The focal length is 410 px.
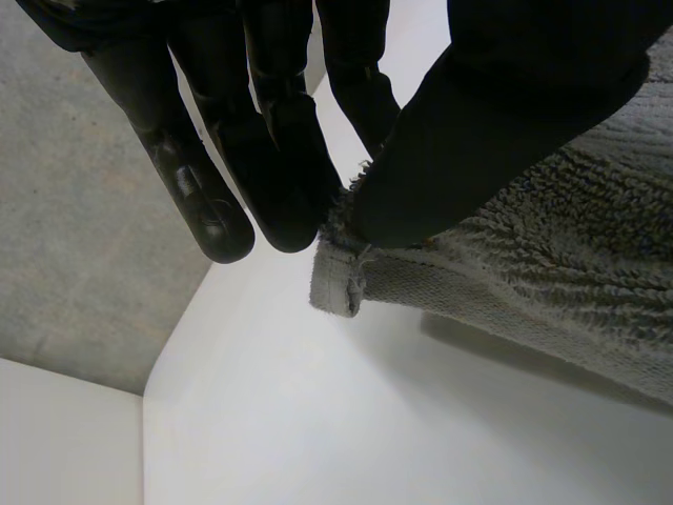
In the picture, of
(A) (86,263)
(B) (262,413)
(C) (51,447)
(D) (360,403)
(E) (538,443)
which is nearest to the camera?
(E) (538,443)

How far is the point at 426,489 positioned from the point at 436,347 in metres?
0.06

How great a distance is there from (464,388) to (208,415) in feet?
0.89

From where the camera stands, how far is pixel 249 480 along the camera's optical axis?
27.4cm

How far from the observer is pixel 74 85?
0.45 meters

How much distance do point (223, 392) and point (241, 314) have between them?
79mm

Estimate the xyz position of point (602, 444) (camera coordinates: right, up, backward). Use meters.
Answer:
(0.084, -0.060, -0.129)

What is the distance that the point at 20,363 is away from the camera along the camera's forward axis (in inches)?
19.32

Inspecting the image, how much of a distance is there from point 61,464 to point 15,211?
0.28 m

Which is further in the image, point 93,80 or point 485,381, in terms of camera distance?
point 93,80

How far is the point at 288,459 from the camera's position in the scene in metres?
0.25

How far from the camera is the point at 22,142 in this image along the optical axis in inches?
17.62

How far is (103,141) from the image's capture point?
47.8 cm

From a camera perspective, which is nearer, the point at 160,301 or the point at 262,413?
the point at 262,413

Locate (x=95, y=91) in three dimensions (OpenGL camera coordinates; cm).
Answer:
(-27.3, 18.6, -46.1)

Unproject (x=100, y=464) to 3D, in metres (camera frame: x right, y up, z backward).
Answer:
(-0.242, -0.213, -0.417)

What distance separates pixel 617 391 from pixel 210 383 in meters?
0.35

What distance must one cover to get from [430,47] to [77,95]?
1.261 ft

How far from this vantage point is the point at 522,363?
161 mm

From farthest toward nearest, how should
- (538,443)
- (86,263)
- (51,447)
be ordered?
1. (86,263)
2. (51,447)
3. (538,443)

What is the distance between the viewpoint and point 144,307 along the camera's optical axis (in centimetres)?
55.0

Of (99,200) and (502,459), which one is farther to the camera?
(99,200)

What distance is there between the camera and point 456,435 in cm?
17.0
